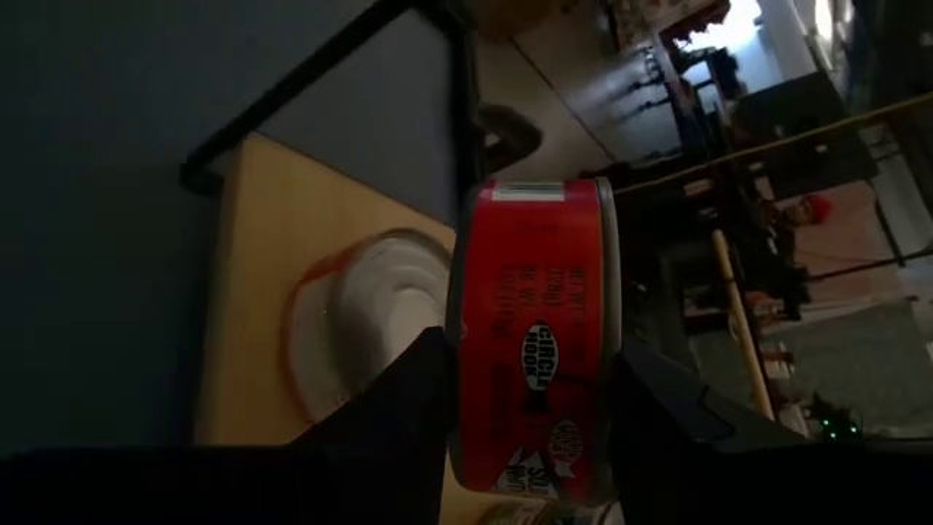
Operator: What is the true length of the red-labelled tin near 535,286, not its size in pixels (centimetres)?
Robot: It comes to about 6.5 centimetres.
